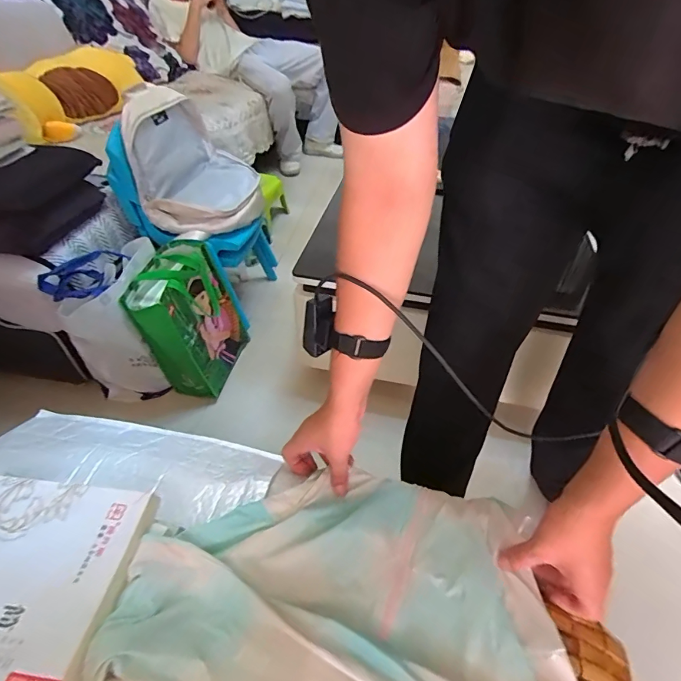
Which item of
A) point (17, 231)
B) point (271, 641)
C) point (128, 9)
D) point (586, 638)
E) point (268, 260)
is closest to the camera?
point (271, 641)

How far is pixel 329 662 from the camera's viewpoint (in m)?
0.35

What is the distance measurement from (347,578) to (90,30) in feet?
6.84

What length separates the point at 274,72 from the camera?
6.723ft

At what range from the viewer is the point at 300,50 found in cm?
210.7

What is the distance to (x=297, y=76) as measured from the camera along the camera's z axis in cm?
209.0

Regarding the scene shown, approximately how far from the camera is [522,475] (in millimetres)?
1010

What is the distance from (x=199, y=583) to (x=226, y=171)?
1122 mm

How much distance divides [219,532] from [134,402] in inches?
33.10

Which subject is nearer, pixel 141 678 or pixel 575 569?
pixel 141 678

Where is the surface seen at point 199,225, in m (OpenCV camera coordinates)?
(-0.374, -0.305, 1.103)

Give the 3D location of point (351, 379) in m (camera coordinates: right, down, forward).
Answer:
(0.013, 0.043, 0.468)

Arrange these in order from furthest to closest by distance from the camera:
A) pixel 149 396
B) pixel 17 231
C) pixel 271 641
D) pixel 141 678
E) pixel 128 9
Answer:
pixel 128 9
pixel 149 396
pixel 17 231
pixel 271 641
pixel 141 678

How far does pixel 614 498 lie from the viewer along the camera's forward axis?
1.166 feet

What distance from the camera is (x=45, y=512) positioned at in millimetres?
415

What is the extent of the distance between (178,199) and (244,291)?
43.2 cm

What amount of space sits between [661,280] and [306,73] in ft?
7.07

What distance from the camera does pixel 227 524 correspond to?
45.8 cm

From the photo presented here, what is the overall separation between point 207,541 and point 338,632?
164 mm

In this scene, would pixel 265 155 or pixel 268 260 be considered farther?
pixel 265 155

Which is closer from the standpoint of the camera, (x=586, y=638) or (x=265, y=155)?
(x=586, y=638)

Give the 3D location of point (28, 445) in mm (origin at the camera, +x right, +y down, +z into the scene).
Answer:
(-414, 139, 551)

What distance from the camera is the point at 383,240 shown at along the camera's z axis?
15.69 inches
